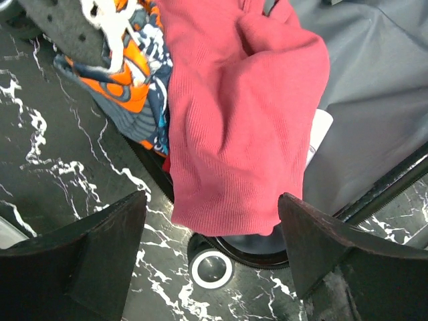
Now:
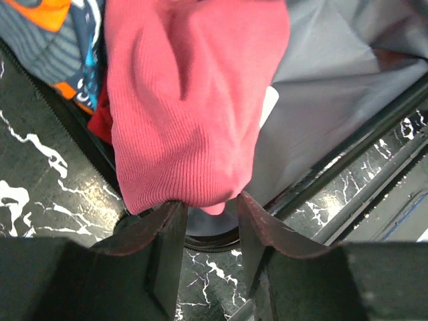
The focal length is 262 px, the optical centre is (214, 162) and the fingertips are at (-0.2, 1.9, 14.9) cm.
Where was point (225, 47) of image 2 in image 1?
[266, 93]
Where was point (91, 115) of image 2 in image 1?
[165, 158]
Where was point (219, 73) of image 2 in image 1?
[260, 117]
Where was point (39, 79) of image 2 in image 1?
[129, 138]
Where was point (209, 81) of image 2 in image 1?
[250, 126]
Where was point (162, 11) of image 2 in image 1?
[214, 71]
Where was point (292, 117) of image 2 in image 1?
[348, 138]
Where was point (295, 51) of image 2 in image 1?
[347, 73]
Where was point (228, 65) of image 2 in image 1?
[269, 108]
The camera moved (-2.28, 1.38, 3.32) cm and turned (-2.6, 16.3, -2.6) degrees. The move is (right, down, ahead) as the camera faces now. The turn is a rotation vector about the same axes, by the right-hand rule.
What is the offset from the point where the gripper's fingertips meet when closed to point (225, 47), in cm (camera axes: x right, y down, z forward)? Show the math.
Same point in image 1: (266, 93)
Lens distortion: small
Without the rotation = (266, 93) rotated by (2.6, -16.3, 2.6) degrees = (194, 82)
Parallax in y = 82 - 47 = 35 px
Pixels from centre = 82 - 162 = -80 px
Depth = (focal length * move down - pixels from centre * move ahead) / parallax = (262 * 1.38 - (-80) * 3.32) / 35 = (361.56 - (-265.6)) / 35 = 627.16 / 35 = 17.9 cm
Right of the camera ~ 0.7 cm
Down from the camera ~ -8.0 cm
From the fingertips = (right, down, depth) - fingertips = (0.7, -8.0, 17.9) - (-0.2, 1.9, 14.9) = (0.9, -9.9, 3.0) cm
Between the fingers? no
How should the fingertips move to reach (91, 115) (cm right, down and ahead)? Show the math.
Same point in image 1: (165, 158)
Lens distortion: small
Without the rotation = (165, 158) rotated by (2.6, -16.3, 2.6) degrees = (81, 141)
Parallax in y = 141 - 115 = 26 px
Pixels from centre = 141 - 162 = -21 px
Depth = (focal length * move down - pixels from centre * move ahead) / parallax = (262 * 1.38 - (-21) * 3.32) / 26 = (361.56 - (-69.72)) / 26 = 431.28 / 26 = 16.6 cm
Right of the camera = (x - centre x) * depth / focal length = (91 - 214) * 16.6 / 262 = -7.8 cm
Down from the camera = (y - centre y) * depth / focal length = (115 - 162) * 16.6 / 262 = -3.0 cm
From the fingertips = (right, down, depth) - fingertips = (-7.8, -3.0, 16.6) - (-0.2, 1.9, 14.9) = (-7.6, -4.9, 1.7) cm
Between the fingers? no
